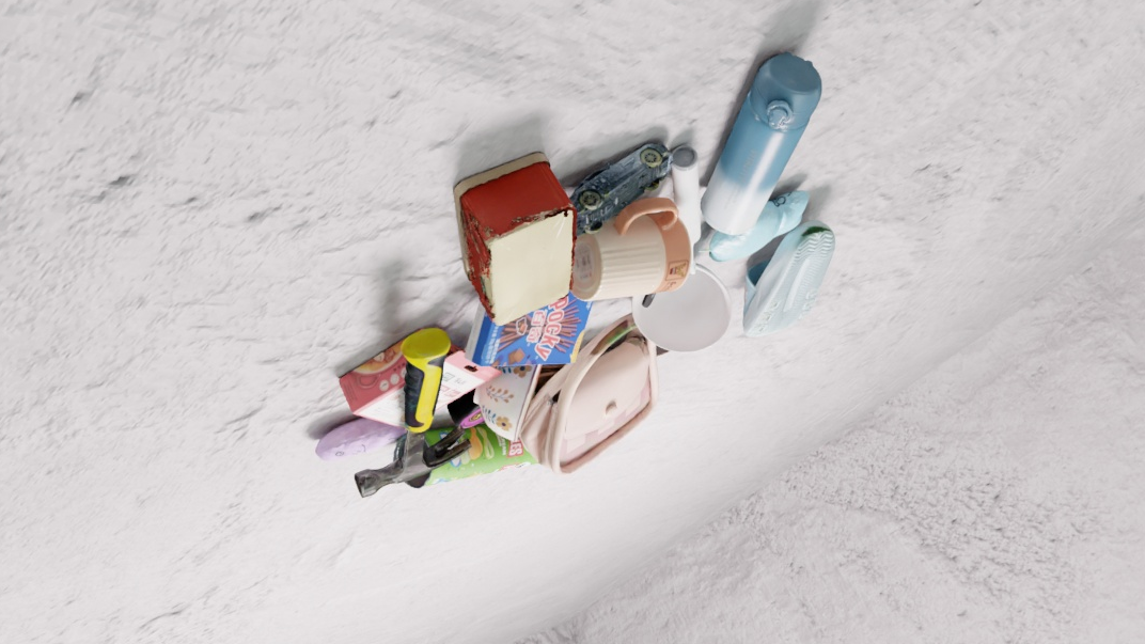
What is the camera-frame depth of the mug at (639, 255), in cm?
95.8
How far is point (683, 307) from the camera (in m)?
1.132
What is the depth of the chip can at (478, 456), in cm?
127.8
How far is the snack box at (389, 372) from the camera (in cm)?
102.0
